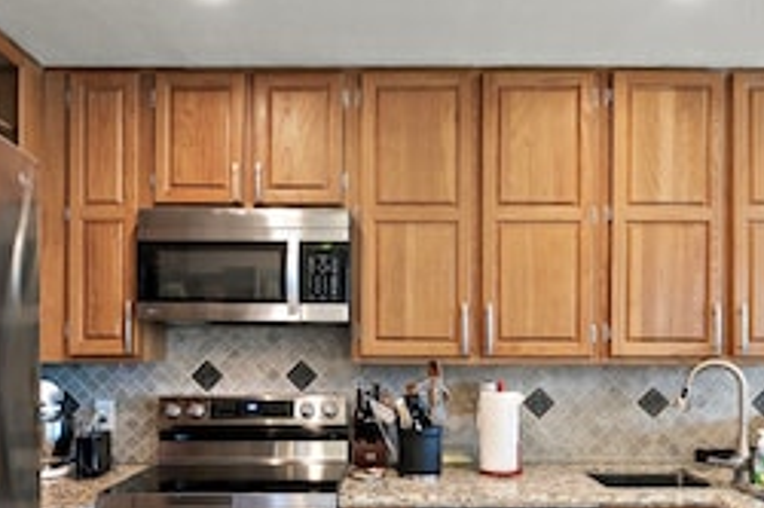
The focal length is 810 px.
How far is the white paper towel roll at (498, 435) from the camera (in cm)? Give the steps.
Edge pixels: (500, 383), (497, 477)
True span ≈ 34.8 cm
Span in pixels = √((500 - 497)² + (477 - 383)²) = 94 px
Distance from the camera = focal length · true span / span in pixels = 810 · 34.8 / 94 = 299.9 cm
